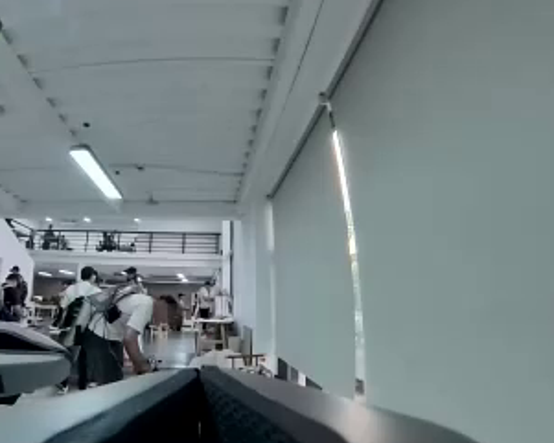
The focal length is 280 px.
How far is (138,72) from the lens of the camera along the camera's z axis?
1.744 m

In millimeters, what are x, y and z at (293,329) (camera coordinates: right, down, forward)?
(178, 992, 2492)

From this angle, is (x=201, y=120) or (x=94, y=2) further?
(x=201, y=120)

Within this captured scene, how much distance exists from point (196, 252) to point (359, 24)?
11.754 ft

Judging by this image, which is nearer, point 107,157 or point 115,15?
point 115,15

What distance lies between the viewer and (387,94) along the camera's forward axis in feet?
4.112

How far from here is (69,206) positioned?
3621 millimetres

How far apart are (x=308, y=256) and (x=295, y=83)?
4.271 feet

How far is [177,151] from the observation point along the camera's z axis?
2.891 metres

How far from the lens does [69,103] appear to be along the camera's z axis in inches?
72.28

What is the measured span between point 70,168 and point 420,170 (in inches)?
142.62

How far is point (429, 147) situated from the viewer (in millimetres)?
1022

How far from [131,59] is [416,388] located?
8.059 ft

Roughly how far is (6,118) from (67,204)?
7.277 feet

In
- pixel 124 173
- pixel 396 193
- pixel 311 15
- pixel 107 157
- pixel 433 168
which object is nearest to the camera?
pixel 433 168

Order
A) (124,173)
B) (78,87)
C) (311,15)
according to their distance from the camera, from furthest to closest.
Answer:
1. (124,173)
2. (78,87)
3. (311,15)

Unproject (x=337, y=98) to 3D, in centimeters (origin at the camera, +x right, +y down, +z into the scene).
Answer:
(41.7, -79.4, 176.8)

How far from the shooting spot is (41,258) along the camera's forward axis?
347.5 centimetres

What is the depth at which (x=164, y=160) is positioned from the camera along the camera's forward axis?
3.038 m

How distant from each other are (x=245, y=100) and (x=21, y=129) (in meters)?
2.285

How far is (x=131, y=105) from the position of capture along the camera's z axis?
6.737 feet

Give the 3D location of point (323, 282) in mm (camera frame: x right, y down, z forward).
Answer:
(326, 418, 1943)

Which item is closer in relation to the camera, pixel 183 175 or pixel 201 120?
pixel 201 120
